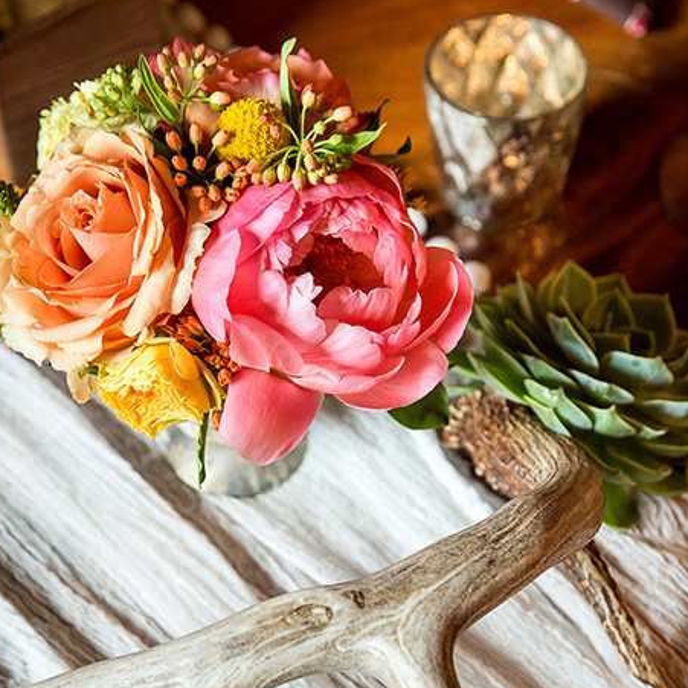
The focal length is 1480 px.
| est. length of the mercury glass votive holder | 3.9 inches |
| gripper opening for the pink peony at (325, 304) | 3.5 inches |
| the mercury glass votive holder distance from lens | 25.4 inches |
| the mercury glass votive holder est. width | 2.7 inches |
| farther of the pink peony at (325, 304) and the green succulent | the green succulent |
